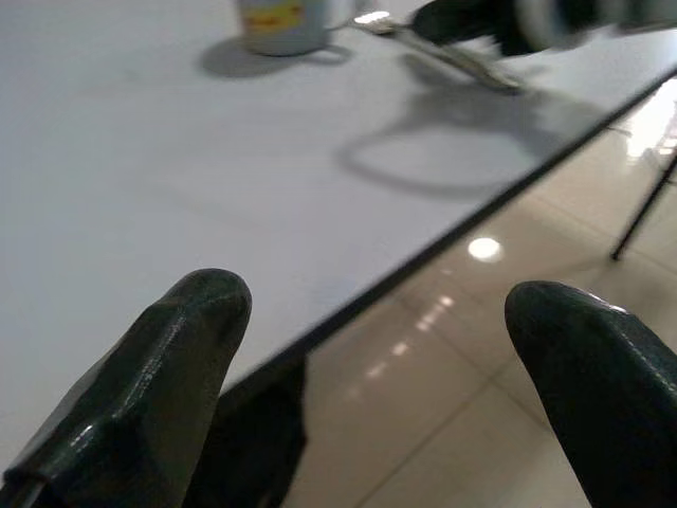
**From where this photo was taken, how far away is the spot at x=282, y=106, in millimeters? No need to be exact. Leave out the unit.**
267

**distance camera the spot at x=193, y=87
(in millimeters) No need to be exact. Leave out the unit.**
291

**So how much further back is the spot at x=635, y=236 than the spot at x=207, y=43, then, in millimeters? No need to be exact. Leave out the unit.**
704

